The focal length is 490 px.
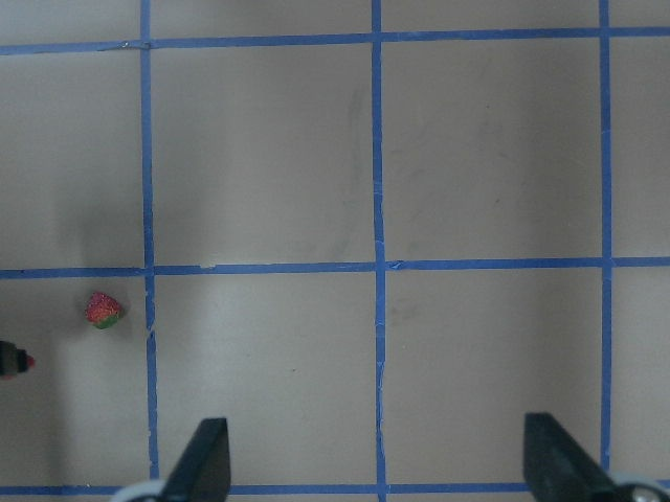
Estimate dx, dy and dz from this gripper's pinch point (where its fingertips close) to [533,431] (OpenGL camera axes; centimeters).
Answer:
(4.4, 0.7, 2.2)

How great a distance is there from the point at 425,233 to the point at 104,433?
0.402 metres

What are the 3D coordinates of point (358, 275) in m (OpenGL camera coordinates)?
(0.023, -0.024, -0.510)

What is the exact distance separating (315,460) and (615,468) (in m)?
0.316

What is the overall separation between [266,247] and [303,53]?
20.4 cm

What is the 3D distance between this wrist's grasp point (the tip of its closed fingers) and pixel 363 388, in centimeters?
36.3

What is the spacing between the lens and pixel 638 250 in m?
0.503

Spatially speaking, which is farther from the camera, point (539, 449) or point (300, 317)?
point (300, 317)

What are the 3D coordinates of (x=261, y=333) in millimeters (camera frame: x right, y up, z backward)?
(-79, -85, -513)

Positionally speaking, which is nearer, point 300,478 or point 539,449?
point 539,449

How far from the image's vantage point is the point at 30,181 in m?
0.511

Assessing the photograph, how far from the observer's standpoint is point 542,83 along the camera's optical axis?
0.500m

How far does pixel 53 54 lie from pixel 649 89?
620mm

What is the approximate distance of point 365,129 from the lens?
19.87 inches

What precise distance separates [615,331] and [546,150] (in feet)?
0.662

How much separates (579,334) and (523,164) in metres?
0.186

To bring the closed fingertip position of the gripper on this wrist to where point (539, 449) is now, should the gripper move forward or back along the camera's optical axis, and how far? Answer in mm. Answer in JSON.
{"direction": "back", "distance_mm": 27}

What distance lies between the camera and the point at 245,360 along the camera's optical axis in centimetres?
51.4

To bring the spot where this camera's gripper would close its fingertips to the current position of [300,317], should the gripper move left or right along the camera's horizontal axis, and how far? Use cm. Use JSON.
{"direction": "left", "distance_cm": 4.9}

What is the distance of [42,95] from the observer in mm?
509

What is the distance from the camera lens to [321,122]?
505 millimetres

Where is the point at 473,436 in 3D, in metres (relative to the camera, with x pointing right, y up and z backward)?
(0.145, -0.194, -0.512)

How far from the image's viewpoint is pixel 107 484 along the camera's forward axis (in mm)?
519

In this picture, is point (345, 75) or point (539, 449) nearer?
point (539, 449)

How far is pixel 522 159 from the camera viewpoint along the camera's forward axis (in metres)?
0.503
